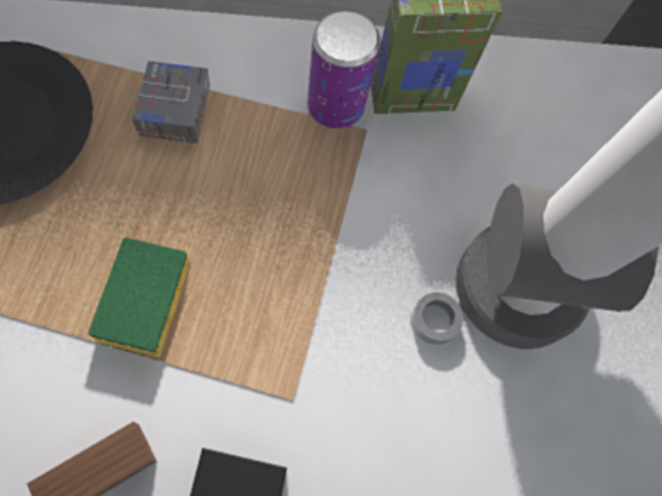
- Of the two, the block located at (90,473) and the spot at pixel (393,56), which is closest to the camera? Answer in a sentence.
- In the comparison between the block located at (90,473) and the spot at pixel (393,56), the closer to the camera is the block located at (90,473).
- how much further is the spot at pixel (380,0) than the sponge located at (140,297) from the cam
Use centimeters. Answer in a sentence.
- Seen from the camera, the spot at pixel (380,0) lies further off than the sponge located at (140,297) by about 53.7 centimetres.
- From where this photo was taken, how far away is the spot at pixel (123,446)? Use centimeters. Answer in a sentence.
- The spot at pixel (123,446) sits 55.9 centimetres from the camera.
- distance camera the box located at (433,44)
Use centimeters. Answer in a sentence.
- Looking through the camera, the box located at (433,44) is about 62.3 centimetres away.
